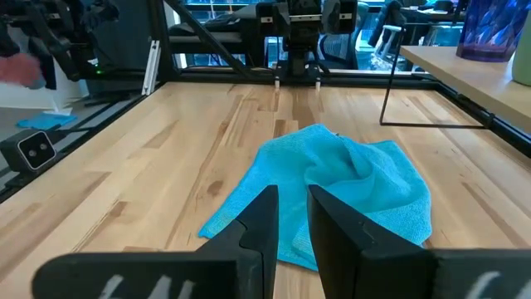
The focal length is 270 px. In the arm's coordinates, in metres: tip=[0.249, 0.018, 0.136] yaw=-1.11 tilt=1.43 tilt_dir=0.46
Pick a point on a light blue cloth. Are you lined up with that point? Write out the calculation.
Light blue cloth: at (366, 173)
Going straight down, the gripper lands: below the picture
Offset right in the picture ≈ 0.102 m
Offset up in the picture ≈ 0.172 m
Picture right, in the arm's axes = (cos(yaw), sin(yaw)) = (cos(-1.11), sin(-1.11)) = (0.445, -0.896)
Picture up, in the arm's axes = (-sin(yaw), cos(yaw)) = (0.896, 0.445)
Move = offset right × picture right + offset up × picture up = 0.102 × (0.445, -0.896) + 0.172 × (0.896, 0.445) = (0.200, -0.015) m
New position = tip + move = (0.249, 0.018) + (0.200, -0.015) = (0.449, 0.003) m
Length of the move = √(0.200² + (-0.015)²) = 0.201 m
Lined up (within 0.02 m)? 0.201 ≥ 0.02, so no
